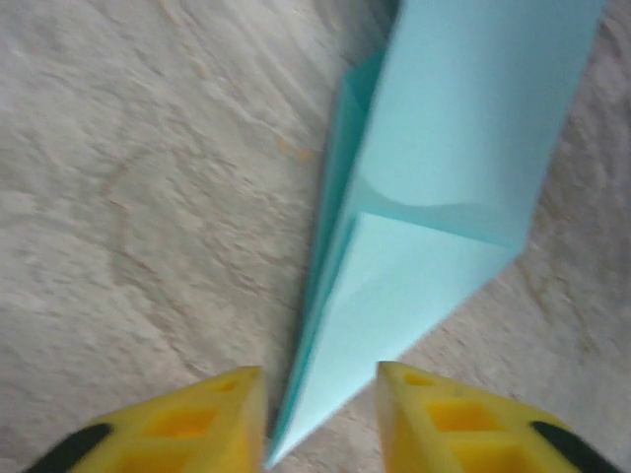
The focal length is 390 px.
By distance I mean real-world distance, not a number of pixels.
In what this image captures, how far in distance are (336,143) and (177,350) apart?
0.08 meters

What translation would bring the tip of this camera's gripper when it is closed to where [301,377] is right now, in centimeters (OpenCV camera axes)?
(-0.6, 1.4, 4.0)

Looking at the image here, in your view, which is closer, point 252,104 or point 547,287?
point 252,104

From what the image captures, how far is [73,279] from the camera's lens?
0.11 meters

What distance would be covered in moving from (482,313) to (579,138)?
0.291 ft

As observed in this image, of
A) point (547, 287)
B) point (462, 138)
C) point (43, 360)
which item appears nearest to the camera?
point (43, 360)

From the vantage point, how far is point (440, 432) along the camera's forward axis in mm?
62

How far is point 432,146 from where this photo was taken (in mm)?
134

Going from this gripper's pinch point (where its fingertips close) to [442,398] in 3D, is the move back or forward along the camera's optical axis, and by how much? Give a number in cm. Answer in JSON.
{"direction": "back", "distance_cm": 2.2}

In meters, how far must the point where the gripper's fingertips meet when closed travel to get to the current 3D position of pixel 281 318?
0.04

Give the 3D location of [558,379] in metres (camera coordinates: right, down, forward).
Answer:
(0.120, 0.071, 0.190)

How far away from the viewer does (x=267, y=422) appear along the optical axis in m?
0.14

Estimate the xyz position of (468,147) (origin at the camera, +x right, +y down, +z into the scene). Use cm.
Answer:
(5.5, -3.3, 14.0)

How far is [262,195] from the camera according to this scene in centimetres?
12.2

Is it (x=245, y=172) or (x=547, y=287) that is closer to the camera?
(x=245, y=172)

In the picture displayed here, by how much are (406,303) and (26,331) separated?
11.9 cm

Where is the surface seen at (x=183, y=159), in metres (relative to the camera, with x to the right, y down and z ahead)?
(-0.039, -0.023, 0.112)

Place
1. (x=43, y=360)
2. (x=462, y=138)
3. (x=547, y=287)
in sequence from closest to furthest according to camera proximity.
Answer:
(x=43, y=360)
(x=462, y=138)
(x=547, y=287)

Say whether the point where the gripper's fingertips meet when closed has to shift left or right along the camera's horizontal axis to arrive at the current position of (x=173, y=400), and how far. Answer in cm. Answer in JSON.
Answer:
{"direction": "left", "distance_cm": 2.8}

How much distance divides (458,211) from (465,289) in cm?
3.4

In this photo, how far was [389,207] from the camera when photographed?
13.1 cm

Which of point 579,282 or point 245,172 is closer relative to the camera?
point 245,172

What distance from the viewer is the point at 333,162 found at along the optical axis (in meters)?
0.13

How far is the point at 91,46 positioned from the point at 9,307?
0.238 feet

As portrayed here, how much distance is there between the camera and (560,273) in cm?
17.8

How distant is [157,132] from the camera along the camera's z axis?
108 millimetres

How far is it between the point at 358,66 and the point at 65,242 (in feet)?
0.34
